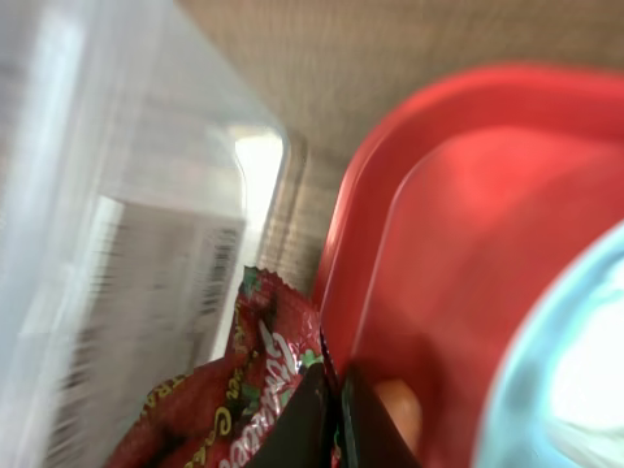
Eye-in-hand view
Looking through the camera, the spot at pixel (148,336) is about 0.17 m away.
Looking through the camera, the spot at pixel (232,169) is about 0.17 m away.
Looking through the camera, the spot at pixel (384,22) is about 0.15 m away.
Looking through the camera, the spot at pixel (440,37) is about 0.15 m away.
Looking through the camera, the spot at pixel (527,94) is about 0.12 m away.
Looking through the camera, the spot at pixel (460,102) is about 0.13 m away.
